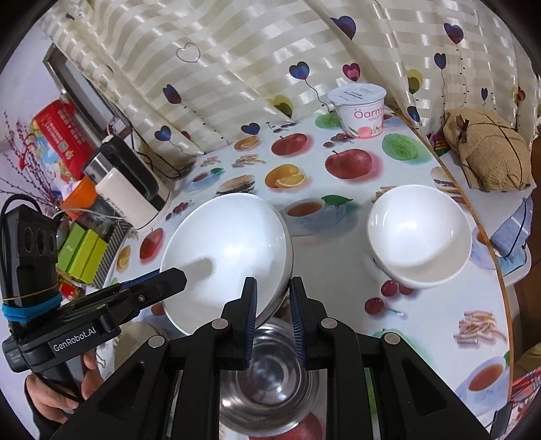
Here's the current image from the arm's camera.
The nearer to the camera, of the tilted white disc seen at (x=227, y=257) and the curtain seen at (x=237, y=68), is the tilted white disc.
The difference in camera distance, the spot at (x=349, y=221) minus the spot at (x=273, y=361), is 2.8 inches.
The scene depth at the spot at (x=227, y=299) is 6.6 inches.
The estimated depth of the spot at (x=301, y=112) from the camera is 18.2 inches.
The distance from the camera to the spot at (x=375, y=101) is 10.9 inches.
Of the spot at (x=338, y=108) and the spot at (x=242, y=322), nearest the camera position is the spot at (x=242, y=322).
As the crow flies, the curtain seen at (x=237, y=68) to the tilted white disc seen at (x=227, y=257) is 17.1 inches.
